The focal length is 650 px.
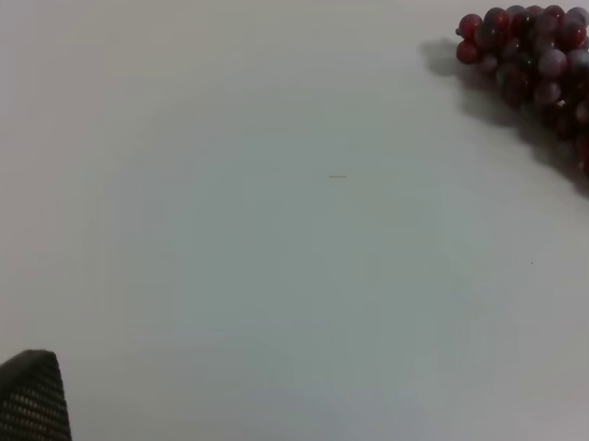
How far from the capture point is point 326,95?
1.645 ft

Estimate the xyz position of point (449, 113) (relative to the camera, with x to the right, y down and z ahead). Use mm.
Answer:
(117, -81, 494)

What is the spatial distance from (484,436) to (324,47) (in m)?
0.321

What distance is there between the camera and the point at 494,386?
14.67 inches

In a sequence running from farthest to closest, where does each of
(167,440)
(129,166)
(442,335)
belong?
(129,166)
(442,335)
(167,440)

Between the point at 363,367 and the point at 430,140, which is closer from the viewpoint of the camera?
the point at 363,367

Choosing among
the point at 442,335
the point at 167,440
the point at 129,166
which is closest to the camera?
the point at 167,440

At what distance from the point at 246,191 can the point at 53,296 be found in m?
0.138

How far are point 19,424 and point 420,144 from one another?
15.93 inches

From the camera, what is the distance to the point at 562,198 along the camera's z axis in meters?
0.450

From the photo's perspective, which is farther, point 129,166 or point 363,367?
point 129,166

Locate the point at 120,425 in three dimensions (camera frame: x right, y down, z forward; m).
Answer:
(-0.094, 0.111, 0.358)

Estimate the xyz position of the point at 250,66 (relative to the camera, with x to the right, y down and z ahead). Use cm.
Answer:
(-3.4, -12.0, 51.8)

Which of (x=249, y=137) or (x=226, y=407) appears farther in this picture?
(x=249, y=137)

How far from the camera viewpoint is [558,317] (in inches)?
15.67

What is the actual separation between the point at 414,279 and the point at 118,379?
7.32 inches

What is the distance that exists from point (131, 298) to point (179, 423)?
0.084 metres

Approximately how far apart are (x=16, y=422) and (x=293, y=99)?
41.6 centimetres

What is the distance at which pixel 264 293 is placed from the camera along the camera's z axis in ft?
1.328

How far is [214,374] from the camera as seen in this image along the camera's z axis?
1.230 feet

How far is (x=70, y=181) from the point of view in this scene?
1.478 ft

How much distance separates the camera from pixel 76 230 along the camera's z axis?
1.405 ft

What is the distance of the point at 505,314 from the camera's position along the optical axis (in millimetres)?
399
